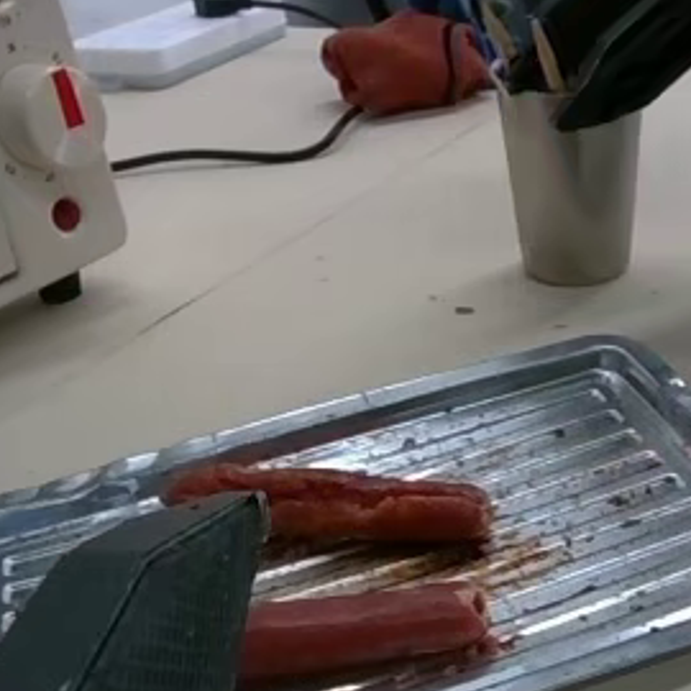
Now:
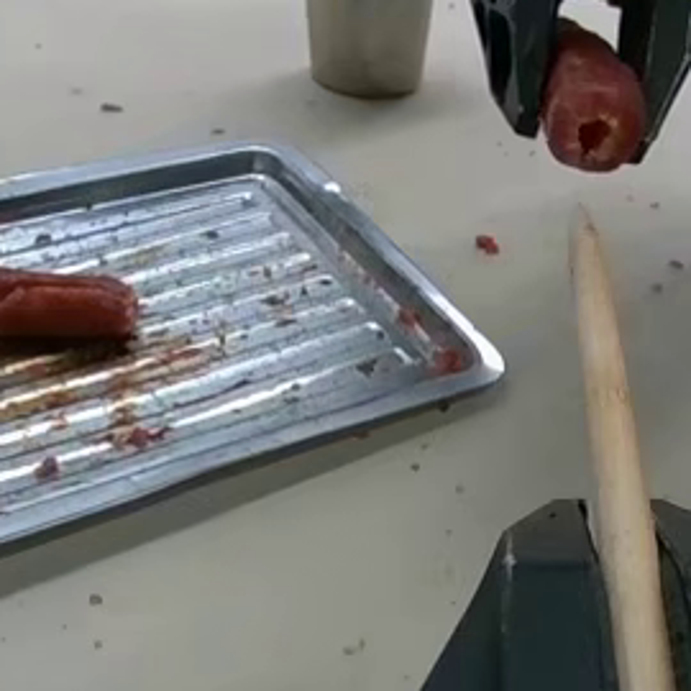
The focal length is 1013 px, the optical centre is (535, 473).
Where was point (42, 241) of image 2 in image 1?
[408, 445]
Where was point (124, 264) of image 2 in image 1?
[478, 465]
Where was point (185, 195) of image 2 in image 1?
[535, 394]
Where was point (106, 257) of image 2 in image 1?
[462, 458]
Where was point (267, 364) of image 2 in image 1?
[613, 568]
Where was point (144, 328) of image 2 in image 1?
[497, 531]
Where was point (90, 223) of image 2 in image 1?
[450, 426]
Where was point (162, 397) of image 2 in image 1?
[513, 603]
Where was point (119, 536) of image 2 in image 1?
out of view
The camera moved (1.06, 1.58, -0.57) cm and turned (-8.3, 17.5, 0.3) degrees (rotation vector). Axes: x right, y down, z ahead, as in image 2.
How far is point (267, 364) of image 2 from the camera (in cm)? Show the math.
In image 1: (613, 568)
Lens distortion: small
Without the rotation = (613, 568) rotated by (8.3, -17.5, -0.3) degrees = (299, 421)
Parallax in y = 421 - 364 = 57 px
Pixels from centre = 421 - 473 = -52 px
Depth = (focal length * move down - pixels from centre * move ahead) / parallax = (1013 * 1.58 - (-52) * (-0.57)) / 57 = (1600.54 - 29.64) / 57 = 1570.9 / 57 = 27.6 cm
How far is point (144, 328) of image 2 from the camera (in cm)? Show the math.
In image 1: (497, 531)
Lens distortion: small
Without the rotation = (497, 531) rotated by (8.3, -17.5, -0.3) degrees = (172, 383)
Parallax in y = 383 - 328 = 55 px
Pixels from centre = 383 - 473 = -90 px
Depth = (focal length * move down - pixels from centre * move ahead) / parallax = (1013 * 1.58 - (-90) * (-0.57)) / 55 = (1600.54 - 51.3) / 55 = 1549.24 / 55 = 28.2 cm
